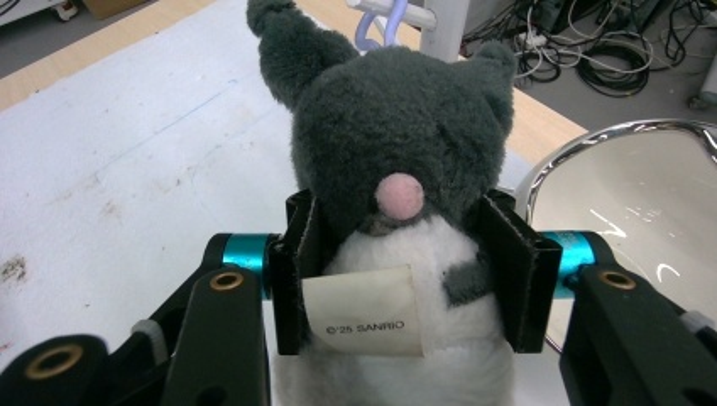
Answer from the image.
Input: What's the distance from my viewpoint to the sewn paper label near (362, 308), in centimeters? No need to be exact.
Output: 7 centimeters
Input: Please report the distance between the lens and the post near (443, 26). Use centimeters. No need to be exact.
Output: 16 centimeters
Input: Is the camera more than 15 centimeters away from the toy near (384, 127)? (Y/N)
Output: N
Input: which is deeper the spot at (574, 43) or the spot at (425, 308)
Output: the spot at (574, 43)
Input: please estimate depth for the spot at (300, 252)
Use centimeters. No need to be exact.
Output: 7 centimeters
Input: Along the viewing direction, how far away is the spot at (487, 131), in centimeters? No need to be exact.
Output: 8 centimeters
